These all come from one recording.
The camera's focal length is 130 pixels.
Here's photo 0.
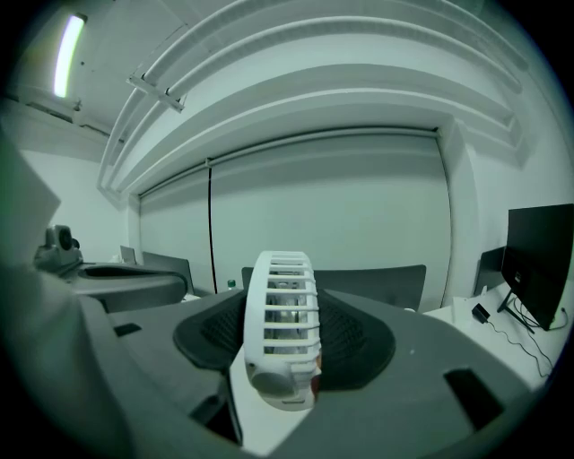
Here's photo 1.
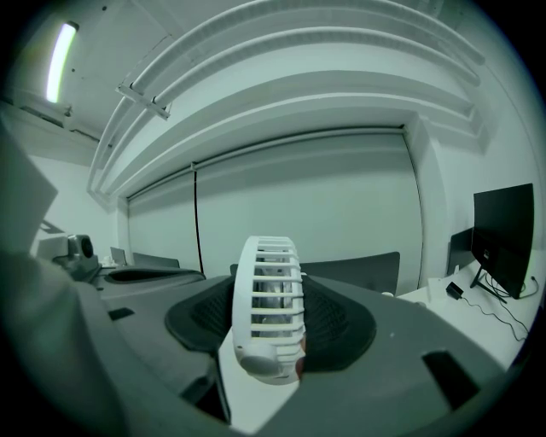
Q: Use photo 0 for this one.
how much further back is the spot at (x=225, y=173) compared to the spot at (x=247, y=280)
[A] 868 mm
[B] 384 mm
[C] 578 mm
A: [B]
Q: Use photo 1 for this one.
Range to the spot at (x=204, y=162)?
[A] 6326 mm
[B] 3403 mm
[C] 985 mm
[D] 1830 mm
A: [C]
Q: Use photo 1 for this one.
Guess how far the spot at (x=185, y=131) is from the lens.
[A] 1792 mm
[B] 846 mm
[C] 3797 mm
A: [B]
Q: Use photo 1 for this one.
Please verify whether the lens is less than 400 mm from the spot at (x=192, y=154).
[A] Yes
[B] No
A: [B]
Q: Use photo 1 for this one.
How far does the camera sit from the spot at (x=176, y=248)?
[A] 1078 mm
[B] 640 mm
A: [A]
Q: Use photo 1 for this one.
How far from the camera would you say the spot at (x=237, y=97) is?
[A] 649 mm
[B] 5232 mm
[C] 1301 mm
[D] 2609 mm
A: [A]
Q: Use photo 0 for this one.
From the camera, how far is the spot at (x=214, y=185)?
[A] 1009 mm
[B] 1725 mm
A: [A]
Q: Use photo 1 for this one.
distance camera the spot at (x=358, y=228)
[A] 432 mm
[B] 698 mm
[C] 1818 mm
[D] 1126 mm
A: [B]
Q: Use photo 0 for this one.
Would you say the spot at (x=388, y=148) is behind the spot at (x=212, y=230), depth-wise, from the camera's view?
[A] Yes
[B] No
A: [B]
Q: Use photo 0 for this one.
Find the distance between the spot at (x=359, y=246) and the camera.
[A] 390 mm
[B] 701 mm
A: [B]
